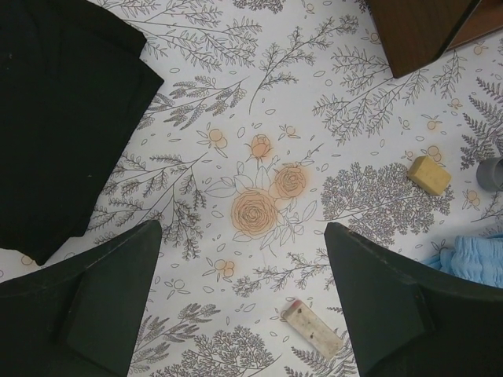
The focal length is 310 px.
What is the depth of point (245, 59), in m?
0.257
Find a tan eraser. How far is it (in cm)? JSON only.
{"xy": [429, 173], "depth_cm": 27.1}
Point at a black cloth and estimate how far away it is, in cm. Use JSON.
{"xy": [63, 118], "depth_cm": 22.1}
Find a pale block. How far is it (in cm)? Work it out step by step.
Location: (313, 327)
Opposite edges: (288, 307), (337, 351)
Size in the image = √((337 − 288)² + (351 − 307)²) = 66 px
Physical size ≈ 5.7 cm
Distance = focal length × physical size / size in the image = 310 × 5.7 / 66 = 26.8 cm
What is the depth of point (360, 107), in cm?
27.4
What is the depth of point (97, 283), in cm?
8.8
